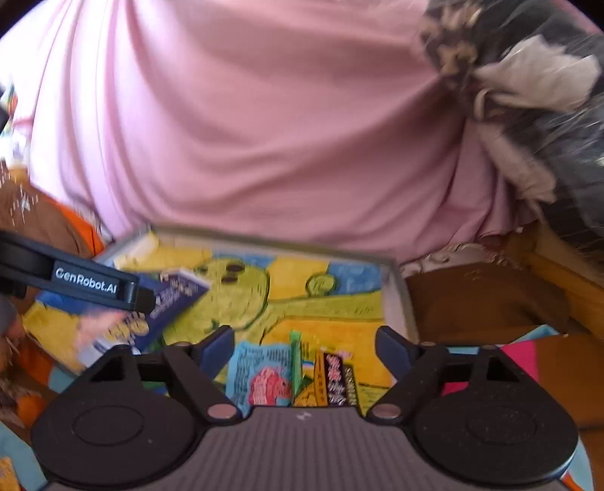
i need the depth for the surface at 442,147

About 0.379 metres.

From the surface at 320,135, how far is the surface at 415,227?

About 0.180 metres.

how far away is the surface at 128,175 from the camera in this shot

About 0.346 metres.

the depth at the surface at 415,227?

About 0.366 metres.

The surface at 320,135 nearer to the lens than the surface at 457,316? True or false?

False.

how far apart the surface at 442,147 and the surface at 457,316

About 0.288 metres.

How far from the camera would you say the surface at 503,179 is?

About 0.341 metres.

